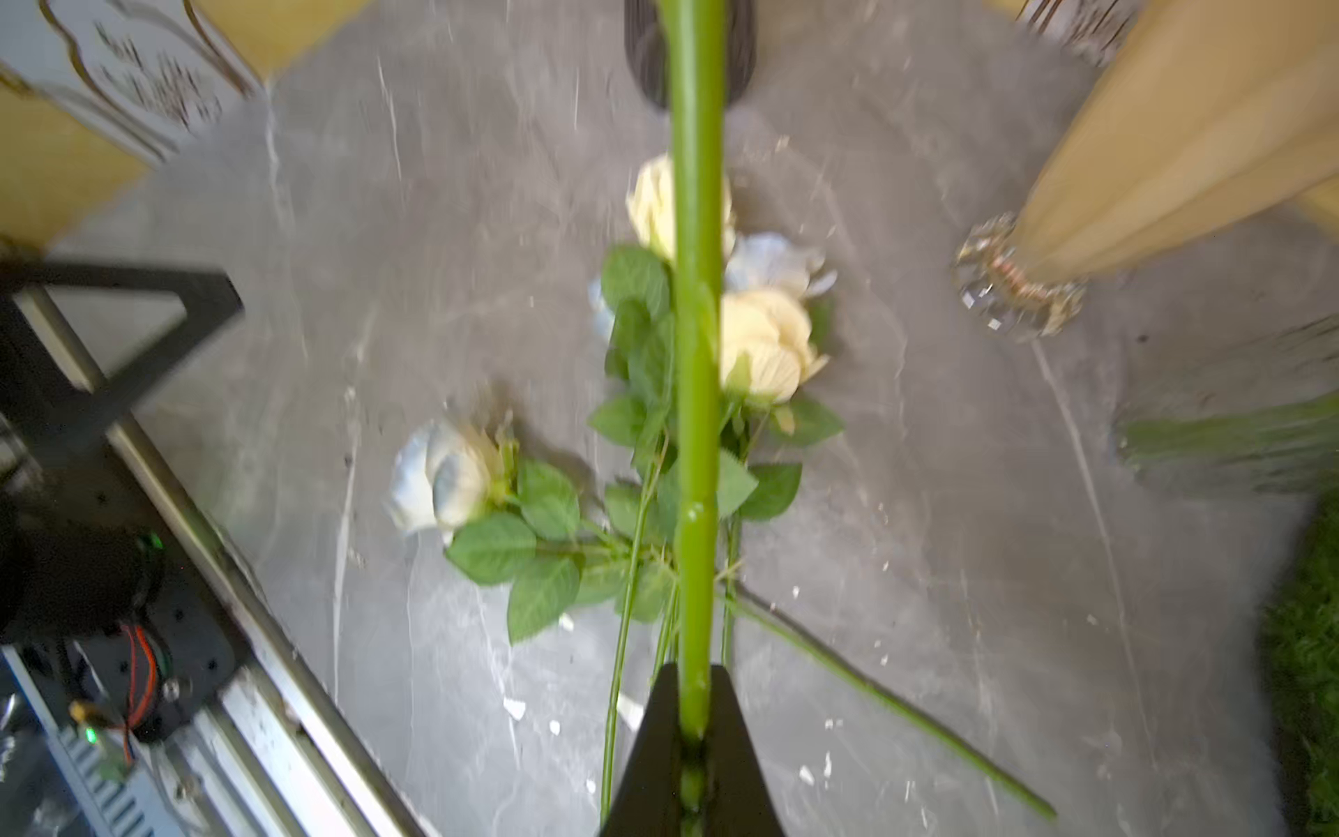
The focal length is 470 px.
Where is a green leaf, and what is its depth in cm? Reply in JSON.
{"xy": [490, 550], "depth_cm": 28.9}
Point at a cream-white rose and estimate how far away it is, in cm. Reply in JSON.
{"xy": [764, 318], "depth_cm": 25.6}
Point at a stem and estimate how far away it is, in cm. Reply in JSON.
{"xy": [746, 605], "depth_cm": 30.2}
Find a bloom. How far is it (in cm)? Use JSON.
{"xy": [653, 193], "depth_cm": 28.3}
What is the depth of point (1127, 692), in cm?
28.4
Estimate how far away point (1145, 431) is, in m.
0.301
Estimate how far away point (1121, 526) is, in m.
0.305
